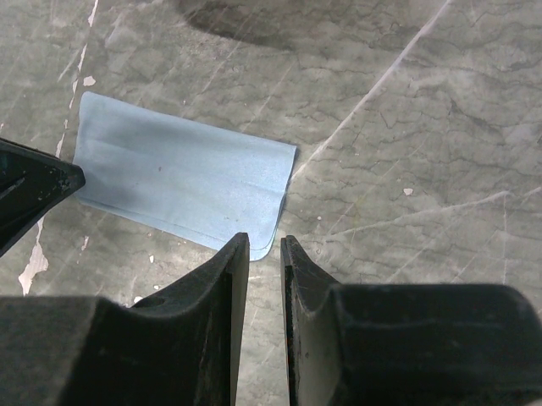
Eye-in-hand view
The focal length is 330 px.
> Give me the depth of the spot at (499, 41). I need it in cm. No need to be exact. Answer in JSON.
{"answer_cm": 16}
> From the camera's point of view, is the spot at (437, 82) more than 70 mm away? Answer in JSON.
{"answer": true}
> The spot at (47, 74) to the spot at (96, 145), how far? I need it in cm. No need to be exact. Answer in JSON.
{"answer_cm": 6}
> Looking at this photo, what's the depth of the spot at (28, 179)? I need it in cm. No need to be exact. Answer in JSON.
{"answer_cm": 17}
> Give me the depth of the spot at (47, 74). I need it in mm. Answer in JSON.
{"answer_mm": 213}
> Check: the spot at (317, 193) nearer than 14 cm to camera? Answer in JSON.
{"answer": false}
